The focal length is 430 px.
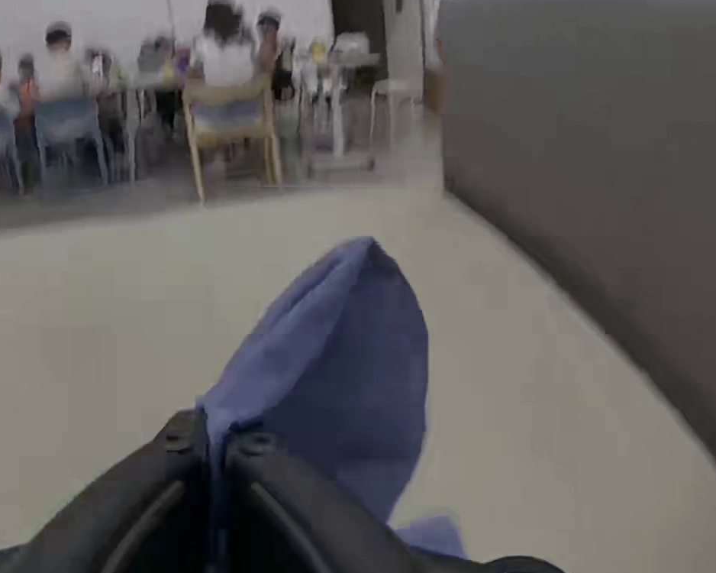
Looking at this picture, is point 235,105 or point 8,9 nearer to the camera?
point 235,105

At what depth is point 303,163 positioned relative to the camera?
3.213 meters

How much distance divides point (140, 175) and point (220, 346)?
10.106ft

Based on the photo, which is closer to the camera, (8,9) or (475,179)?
(475,179)

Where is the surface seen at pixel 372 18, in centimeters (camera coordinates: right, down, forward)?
(45.2, -391.2, 576.6)

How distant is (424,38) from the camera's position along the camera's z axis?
5634 mm

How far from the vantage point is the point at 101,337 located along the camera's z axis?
24.19 inches

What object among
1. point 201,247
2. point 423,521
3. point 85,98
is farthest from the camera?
point 85,98

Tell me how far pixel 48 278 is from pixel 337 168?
2.457 metres

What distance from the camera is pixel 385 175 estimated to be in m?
2.950

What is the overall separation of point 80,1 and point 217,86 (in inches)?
148.60

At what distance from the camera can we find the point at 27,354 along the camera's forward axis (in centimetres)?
55.5

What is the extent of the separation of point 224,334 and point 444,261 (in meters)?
0.441

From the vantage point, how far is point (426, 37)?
5606 millimetres

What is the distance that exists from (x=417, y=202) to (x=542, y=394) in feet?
2.189

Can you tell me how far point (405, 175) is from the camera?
9.612 feet

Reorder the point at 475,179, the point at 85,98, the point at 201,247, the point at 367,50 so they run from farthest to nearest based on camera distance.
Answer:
1. the point at 367,50
2. the point at 85,98
3. the point at 475,179
4. the point at 201,247

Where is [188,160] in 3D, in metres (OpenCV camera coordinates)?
(-1.436, -1.090, 3.439)

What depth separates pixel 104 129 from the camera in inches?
101.28

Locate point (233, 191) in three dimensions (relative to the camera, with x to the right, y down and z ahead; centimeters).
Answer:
(-79.4, -62.0, 270.2)

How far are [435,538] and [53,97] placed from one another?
3.040 m

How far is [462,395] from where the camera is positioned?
1.844ft

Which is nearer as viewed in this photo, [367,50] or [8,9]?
[367,50]
